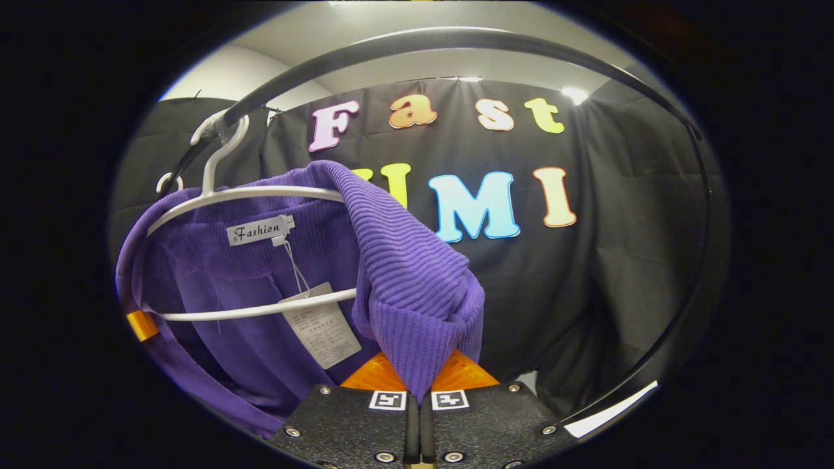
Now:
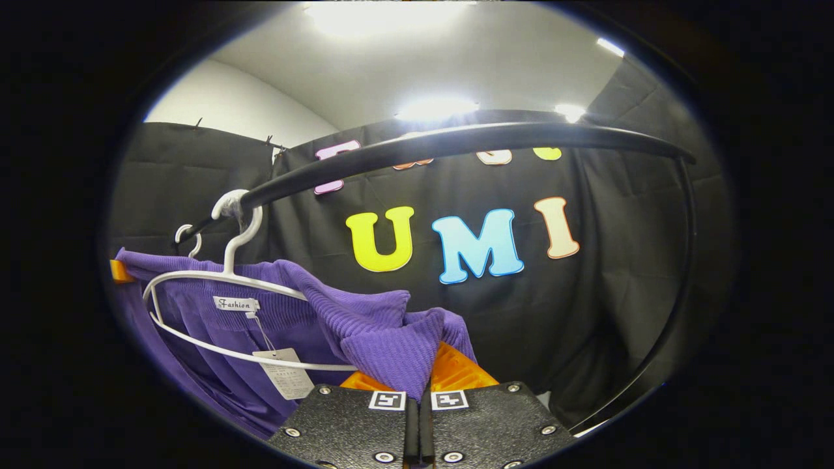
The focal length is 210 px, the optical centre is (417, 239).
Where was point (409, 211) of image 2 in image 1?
[406, 168]
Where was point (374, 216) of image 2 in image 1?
[369, 172]
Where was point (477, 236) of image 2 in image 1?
[474, 196]
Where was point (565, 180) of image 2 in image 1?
[566, 153]
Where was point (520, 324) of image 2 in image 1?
[513, 296]
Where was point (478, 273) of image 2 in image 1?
[473, 234]
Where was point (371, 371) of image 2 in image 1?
on the gripper
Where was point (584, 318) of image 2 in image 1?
[579, 297]
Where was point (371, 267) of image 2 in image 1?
hidden
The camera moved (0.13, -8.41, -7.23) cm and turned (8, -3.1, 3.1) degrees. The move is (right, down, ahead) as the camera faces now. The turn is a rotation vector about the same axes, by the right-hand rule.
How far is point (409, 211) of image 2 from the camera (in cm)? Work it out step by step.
In image 1: (406, 168)
Lens distortion: too large to triangulate
Depth by eye ≈ 104.4 cm
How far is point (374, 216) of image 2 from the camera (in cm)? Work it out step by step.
In image 1: (369, 172)
Lens distortion: too large to triangulate
Depth by eye ≈ 105.5 cm
